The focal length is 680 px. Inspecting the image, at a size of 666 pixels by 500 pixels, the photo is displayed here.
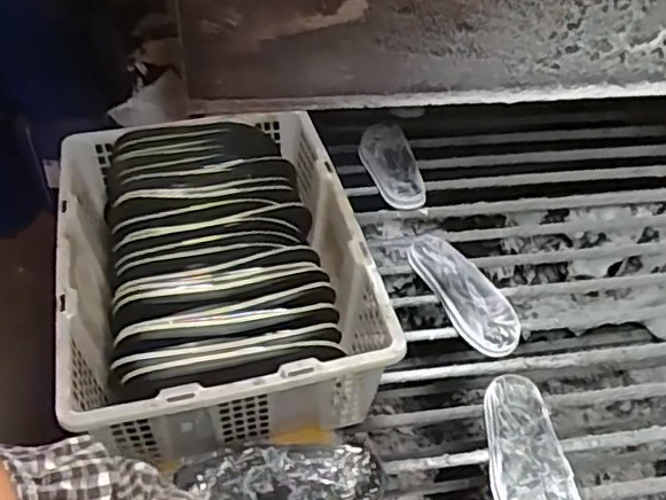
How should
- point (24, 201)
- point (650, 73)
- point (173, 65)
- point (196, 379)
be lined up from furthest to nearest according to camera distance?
point (24, 201) → point (173, 65) → point (650, 73) → point (196, 379)

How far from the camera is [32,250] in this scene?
204.5 centimetres

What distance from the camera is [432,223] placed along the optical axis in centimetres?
120.0

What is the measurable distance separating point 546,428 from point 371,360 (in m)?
0.30

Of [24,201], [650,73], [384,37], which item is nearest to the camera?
[384,37]

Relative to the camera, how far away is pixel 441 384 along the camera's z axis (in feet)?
4.44

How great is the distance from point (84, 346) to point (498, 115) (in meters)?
0.93

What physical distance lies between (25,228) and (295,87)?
149.0cm

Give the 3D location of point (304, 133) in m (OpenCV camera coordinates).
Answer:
(-0.043, -0.174, 1.015)

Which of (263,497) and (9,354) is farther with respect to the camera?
(9,354)

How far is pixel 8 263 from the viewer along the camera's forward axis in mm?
2008

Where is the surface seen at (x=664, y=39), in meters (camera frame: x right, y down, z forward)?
(0.512, -0.325, 1.051)

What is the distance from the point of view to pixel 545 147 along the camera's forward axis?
52.15 inches

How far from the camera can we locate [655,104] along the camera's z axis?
1.40 meters

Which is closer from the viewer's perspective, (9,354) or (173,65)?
(173,65)

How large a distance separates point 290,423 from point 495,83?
0.62m

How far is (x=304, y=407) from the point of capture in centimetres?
75.6

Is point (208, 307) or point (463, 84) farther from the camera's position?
point (463, 84)

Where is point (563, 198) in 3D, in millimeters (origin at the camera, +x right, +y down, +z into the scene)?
(420, -93, 1241)

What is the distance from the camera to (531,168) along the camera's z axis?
1.29 meters

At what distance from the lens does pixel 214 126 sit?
0.99 meters

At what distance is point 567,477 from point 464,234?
1.607 ft

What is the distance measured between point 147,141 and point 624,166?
900 mm
